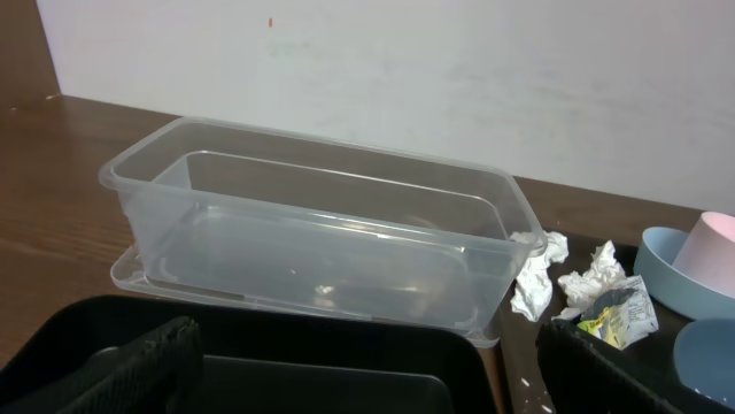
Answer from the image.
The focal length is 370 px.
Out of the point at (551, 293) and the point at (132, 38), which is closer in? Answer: The point at (551, 293) is in front.
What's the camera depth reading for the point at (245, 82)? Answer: Around 569 millimetres.
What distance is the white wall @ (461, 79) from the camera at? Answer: Maybe 545 millimetres.
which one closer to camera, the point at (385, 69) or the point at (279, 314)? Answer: the point at (279, 314)
